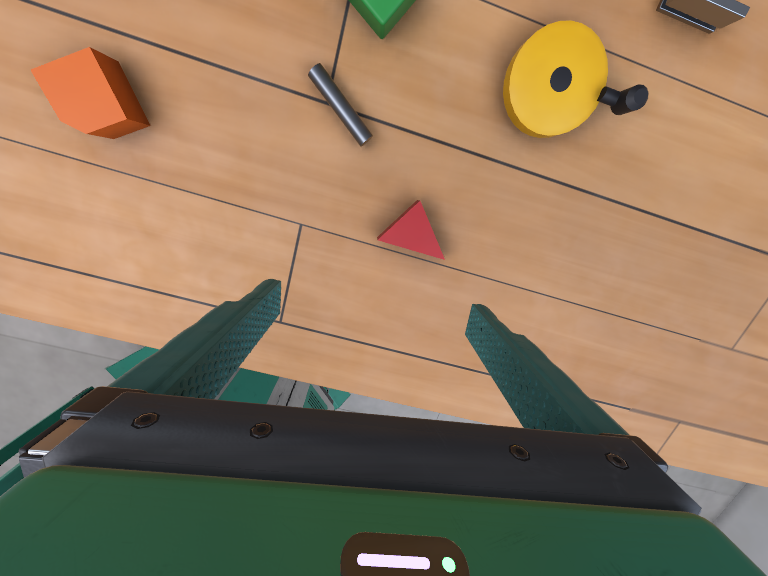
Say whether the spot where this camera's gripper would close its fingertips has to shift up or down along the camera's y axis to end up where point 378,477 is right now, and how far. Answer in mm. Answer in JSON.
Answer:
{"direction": "down", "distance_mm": 23}

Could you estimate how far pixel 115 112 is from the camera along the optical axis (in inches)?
10.37

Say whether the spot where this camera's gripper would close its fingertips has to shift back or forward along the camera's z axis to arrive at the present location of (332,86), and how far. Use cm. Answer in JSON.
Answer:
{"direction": "forward", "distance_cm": 6.8}

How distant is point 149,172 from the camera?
12.06 inches

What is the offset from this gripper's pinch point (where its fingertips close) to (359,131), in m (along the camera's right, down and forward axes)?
(-0.018, -0.162, 0.079)

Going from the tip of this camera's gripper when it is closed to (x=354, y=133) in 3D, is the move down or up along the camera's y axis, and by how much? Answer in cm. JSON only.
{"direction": "up", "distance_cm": 16.1}

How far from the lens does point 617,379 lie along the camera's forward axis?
15.88 inches

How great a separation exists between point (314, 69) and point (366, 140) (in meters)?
0.07

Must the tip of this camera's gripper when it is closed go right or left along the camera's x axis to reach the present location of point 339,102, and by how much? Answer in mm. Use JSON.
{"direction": "left", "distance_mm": 36}

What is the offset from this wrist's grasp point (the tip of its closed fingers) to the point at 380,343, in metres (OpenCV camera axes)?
(0.001, 0.055, 0.167)

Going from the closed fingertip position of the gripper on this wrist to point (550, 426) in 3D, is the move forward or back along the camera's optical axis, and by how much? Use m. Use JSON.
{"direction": "back", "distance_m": 0.096}

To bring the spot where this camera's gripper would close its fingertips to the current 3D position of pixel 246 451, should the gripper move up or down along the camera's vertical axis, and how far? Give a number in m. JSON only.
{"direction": "down", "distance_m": 0.019}

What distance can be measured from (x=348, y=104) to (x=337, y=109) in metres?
0.01

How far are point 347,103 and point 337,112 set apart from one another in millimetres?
12

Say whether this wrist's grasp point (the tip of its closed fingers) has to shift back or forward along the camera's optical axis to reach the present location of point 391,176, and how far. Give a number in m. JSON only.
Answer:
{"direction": "forward", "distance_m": 0.108}

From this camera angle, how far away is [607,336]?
1.256 feet

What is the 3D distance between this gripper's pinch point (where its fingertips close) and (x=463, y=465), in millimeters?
147

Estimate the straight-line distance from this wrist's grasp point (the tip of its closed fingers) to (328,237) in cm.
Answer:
15.3

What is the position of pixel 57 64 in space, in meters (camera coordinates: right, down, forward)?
(-0.271, -0.185, 0.251)

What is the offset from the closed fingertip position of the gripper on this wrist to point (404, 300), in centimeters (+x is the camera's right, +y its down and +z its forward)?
(2.9, 0.1, 15.1)
